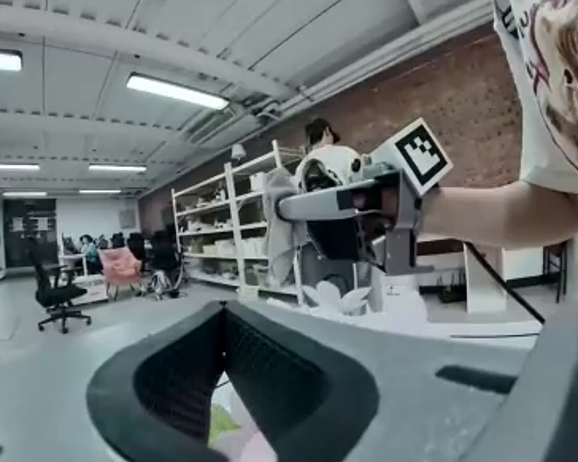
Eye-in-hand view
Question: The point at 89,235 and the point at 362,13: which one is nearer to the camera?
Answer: Pretty sure it's the point at 362,13.

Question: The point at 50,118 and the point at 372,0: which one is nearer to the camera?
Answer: Pretty sure it's the point at 372,0.

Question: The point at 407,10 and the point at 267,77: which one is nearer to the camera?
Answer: Pretty sure it's the point at 407,10.

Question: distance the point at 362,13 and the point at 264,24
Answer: Somewhere around 1.06 m.

